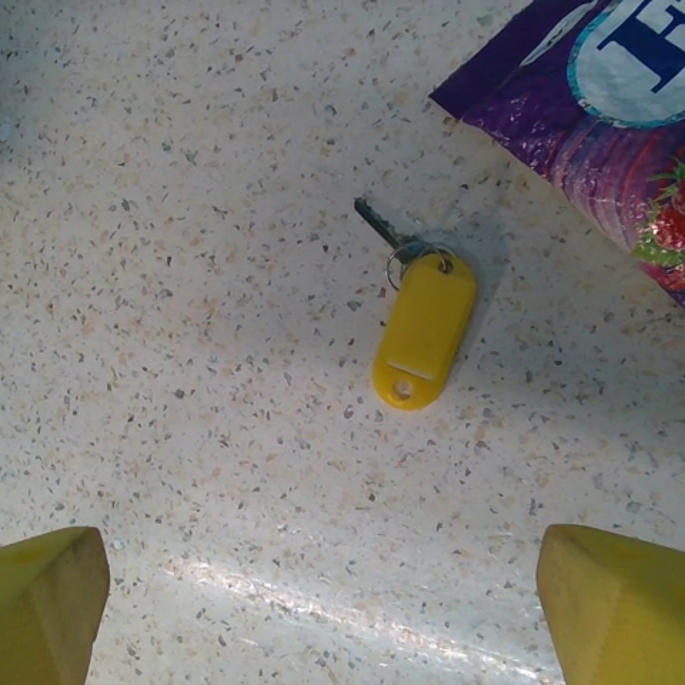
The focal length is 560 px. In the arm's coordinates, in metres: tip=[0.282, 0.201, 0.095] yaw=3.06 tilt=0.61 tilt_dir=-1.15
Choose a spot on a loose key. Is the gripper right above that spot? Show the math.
Loose key: at (423, 328)
Going straight down, the gripper lands at: (408, 477)
Gap right in the image ≈ 0.006 m
Gap up in the image ≈ 0.046 m
Image right, in the arm's axes = (cos(yaw), sin(yaw)) = (cos(3.06), sin(3.06)) = (-0.997, 0.082)
Image up, in the arm's axes = (-sin(yaw), cos(yaw)) = (-0.082, -0.997)
Move = gap right × image right + gap up × image up = 0.006 × (-0.997, 0.082) + 0.046 × (-0.082, -0.997) = (-0.010, -0.045) m
Target = tip + move = (0.282, 0.201) + (-0.010, -0.045) = (0.272, 0.156) m
Length of the move = √((-0.010)² + (-0.045)²) = 0.046 m
Lined up (within 0.02 m)? 0.046 ≥ 0.02, so no
